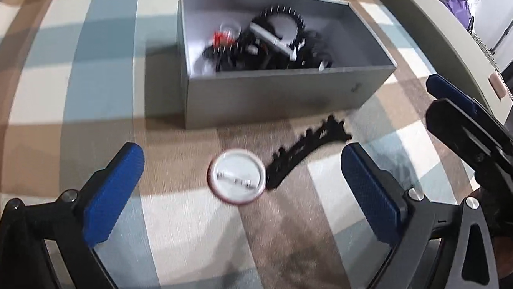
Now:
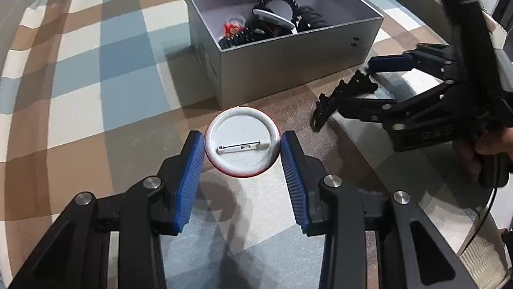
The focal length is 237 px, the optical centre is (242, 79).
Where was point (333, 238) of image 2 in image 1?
on the gripper
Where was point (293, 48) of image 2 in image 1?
[279, 85]
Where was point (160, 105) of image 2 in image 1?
[124, 107]
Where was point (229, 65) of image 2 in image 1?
[196, 92]
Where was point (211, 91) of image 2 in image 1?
[181, 105]
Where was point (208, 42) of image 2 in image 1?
[184, 55]
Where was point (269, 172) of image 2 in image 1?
[219, 213]
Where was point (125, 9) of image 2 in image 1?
out of view
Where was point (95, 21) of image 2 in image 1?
out of view
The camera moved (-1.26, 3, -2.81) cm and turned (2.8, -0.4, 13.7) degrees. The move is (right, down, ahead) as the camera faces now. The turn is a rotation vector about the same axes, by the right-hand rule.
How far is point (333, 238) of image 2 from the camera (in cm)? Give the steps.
Match in image 1: it moves with the camera, so can't triangulate
Estimated depth ≈ 5.3 cm
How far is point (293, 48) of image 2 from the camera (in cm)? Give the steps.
Match in image 1: (279, 85)
Lens distortion: small
With the camera's turn undone = (279, 85) rotated by (-2.8, 0.4, -13.7) degrees = (282, 87)
Shift in y = 87 - 48 = 39 px
Pixels from centre = 87 - 79 = 8 px
Depth = (focal length · move down - pixels from centre · move ahead) / shift = (237 · 3 - 8 · (-2.81)) / 39 = (711 - (-22.48)) / 39 = 733.48 / 39 = 18.8 cm
